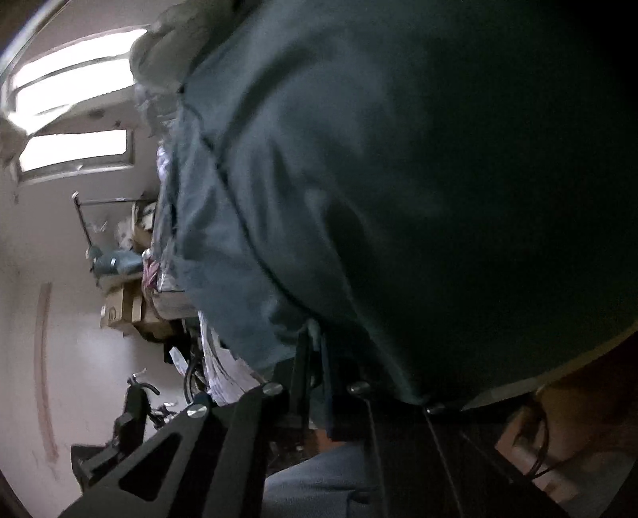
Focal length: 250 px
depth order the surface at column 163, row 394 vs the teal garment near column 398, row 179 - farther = the surface at column 163, row 394
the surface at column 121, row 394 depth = 126.5 cm
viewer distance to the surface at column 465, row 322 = 6.0 cm
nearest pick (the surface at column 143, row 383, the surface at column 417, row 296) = the surface at column 417, row 296
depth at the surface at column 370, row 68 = 4.7 cm
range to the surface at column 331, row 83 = 6.0 cm
